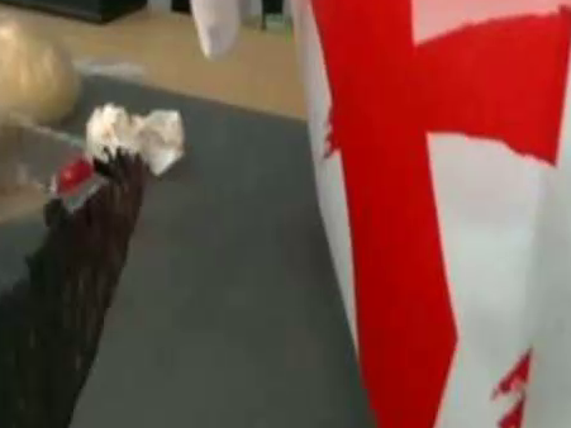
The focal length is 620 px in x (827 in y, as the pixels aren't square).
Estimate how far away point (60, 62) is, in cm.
49.8
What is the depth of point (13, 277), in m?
0.086
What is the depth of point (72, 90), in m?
0.509
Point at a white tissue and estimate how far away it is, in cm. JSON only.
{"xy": [155, 136], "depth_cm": 45.2}
